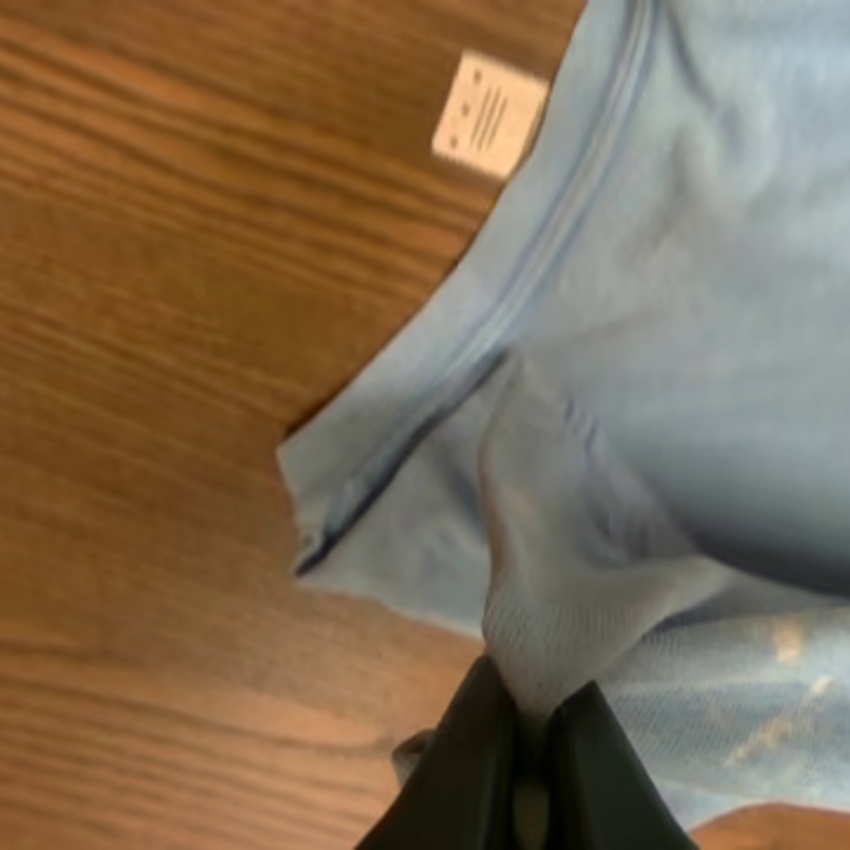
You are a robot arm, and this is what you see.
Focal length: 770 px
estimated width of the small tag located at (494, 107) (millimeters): 23
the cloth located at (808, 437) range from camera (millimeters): 221
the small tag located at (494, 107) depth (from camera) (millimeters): 201
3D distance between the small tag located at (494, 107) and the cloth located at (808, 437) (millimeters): 126
